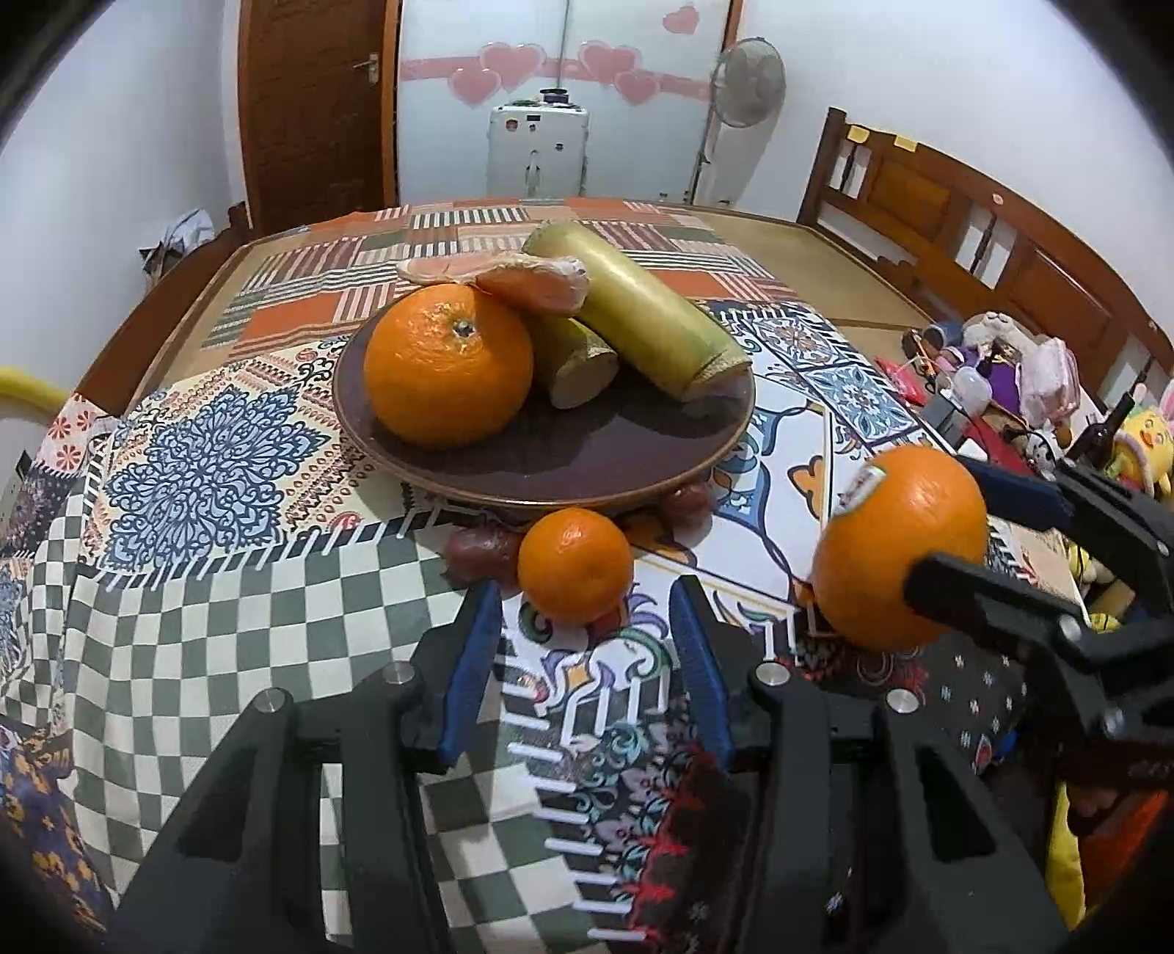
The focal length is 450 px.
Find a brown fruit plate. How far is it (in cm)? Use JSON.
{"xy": [621, 448], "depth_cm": 17.8}
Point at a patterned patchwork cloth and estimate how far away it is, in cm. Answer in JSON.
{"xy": [226, 548], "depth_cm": 13.7}
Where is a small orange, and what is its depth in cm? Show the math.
Position in the image: (572, 558)
Edges: (525, 593), (624, 537)
Size in the image = √((624 - 525)² + (593 - 537)²) = 114 px
Actual size ≈ 3.2 cm
Depth = focal length × actual size / size in the image = 450 × 3.2 / 114 = 12.6 cm
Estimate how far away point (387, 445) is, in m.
0.154
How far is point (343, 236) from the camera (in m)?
0.846
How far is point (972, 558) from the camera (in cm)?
8.7
